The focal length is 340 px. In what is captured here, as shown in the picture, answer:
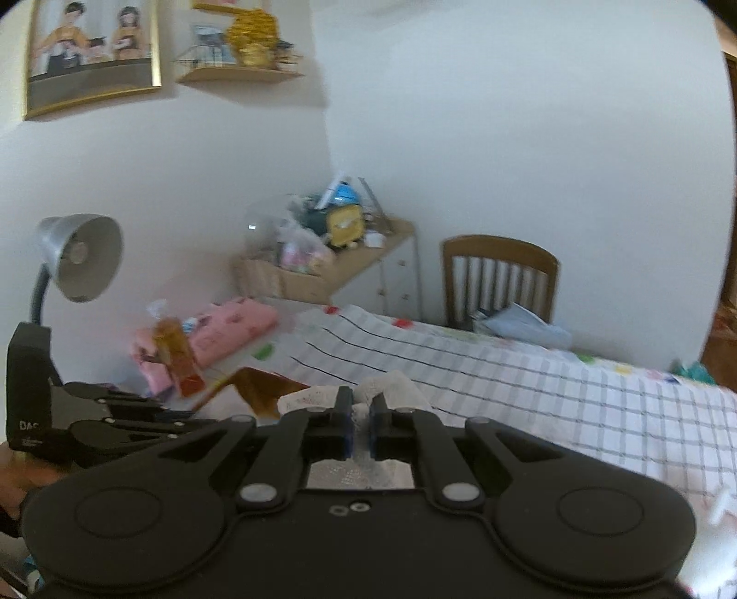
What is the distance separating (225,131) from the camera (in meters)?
0.888

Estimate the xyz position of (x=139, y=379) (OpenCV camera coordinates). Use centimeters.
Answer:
(-50.4, 15.0, 65.8)

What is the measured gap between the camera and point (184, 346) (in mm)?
569

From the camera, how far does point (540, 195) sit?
101.1 cm

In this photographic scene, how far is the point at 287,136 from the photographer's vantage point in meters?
1.113

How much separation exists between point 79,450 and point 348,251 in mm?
1050

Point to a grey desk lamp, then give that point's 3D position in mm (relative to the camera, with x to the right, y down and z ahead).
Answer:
(78, 257), at (-435, -86, 392)

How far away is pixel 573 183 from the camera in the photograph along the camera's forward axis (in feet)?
3.042

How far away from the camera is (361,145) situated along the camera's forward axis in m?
1.258

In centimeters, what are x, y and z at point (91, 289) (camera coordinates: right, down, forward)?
(-43.0, -3.9, 42.6)

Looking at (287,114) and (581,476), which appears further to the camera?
(287,114)

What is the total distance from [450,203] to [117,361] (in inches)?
46.98

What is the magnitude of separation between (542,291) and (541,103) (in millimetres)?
643

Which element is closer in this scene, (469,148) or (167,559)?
(167,559)

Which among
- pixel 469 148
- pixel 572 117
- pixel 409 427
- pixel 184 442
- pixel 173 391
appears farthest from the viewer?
pixel 469 148

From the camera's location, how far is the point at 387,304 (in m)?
1.176

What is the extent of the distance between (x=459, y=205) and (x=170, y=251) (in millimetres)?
977

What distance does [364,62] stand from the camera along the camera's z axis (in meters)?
1.072
